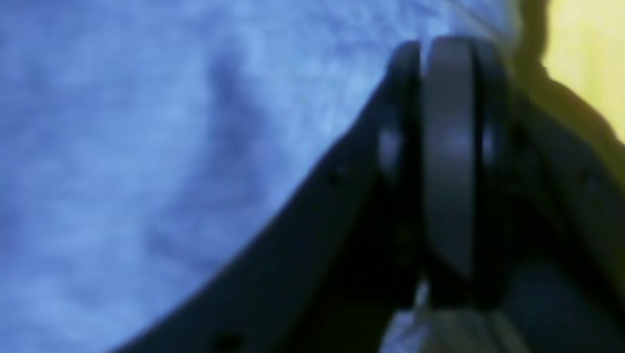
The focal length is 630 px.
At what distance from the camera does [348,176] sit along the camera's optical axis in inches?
3.43

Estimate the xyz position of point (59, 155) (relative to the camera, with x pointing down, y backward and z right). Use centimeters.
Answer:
(-0.7, -19.4, -6.7)

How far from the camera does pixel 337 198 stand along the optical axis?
8.3cm

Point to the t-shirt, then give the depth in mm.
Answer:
(62, 45), 189 mm

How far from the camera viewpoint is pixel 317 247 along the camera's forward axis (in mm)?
76

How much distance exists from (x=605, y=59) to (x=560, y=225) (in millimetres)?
63

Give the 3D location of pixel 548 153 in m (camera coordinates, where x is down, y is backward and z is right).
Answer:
(-0.003, -0.086, 0.033)

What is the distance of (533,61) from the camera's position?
128 millimetres

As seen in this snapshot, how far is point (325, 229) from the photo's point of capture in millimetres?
78

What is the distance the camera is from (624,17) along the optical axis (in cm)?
11.9

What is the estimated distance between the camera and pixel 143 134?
175 mm

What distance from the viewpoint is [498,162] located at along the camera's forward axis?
89mm
